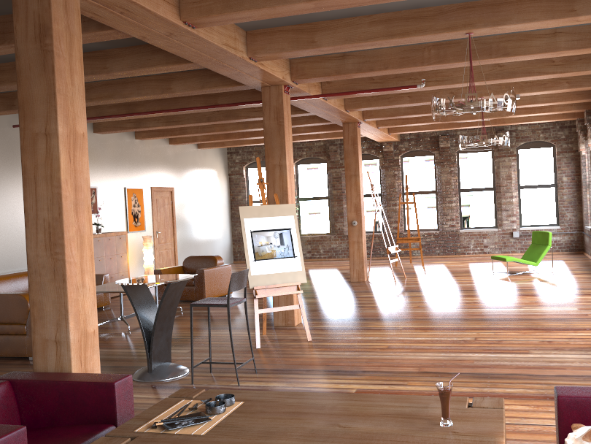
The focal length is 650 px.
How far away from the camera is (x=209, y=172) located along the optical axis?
56.8 ft

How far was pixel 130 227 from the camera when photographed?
13.5 meters

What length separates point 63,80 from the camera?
4.10 metres

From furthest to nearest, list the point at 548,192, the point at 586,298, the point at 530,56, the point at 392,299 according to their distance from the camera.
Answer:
the point at 548,192 → the point at 392,299 → the point at 586,298 → the point at 530,56

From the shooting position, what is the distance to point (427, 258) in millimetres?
16475

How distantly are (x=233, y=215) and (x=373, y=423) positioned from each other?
15783 mm

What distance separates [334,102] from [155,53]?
12.6 ft

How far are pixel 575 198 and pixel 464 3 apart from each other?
11092 millimetres

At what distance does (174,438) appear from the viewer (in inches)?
113

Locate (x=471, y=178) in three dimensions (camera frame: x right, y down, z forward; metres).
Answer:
(4.58, -1.13, 16.61)

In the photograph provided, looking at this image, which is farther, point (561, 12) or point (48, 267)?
point (561, 12)

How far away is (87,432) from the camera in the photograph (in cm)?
357

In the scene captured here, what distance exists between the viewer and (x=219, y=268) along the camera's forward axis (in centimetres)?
1118

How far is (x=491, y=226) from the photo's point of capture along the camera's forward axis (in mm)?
16478

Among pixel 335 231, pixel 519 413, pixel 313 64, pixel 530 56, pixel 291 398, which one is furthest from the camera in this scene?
pixel 335 231

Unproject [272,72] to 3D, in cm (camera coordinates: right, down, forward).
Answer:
(-27, -174, 751)

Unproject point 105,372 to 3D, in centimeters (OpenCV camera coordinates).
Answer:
(-186, 148, 645)

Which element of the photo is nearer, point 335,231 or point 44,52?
point 44,52

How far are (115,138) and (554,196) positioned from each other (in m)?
10.6

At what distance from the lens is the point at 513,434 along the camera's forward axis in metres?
4.12

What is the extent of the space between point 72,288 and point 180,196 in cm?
1173

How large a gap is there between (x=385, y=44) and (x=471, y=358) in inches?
127

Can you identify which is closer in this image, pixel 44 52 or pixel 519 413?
pixel 44 52
